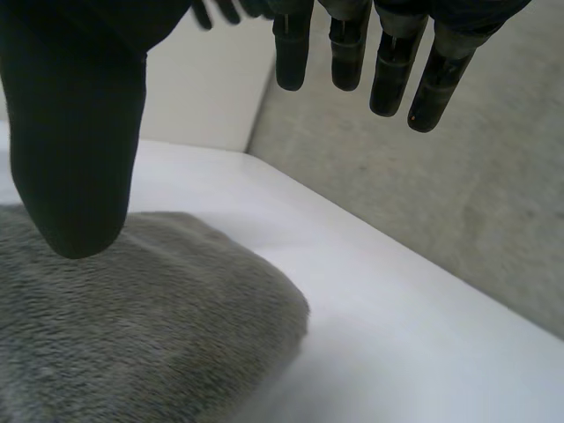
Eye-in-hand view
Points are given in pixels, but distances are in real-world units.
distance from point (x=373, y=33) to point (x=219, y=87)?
36.5 cm
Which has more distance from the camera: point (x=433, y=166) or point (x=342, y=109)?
point (x=342, y=109)
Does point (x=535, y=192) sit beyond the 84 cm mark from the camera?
no
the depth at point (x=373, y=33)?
72.3 cm
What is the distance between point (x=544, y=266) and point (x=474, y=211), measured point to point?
12.9 cm
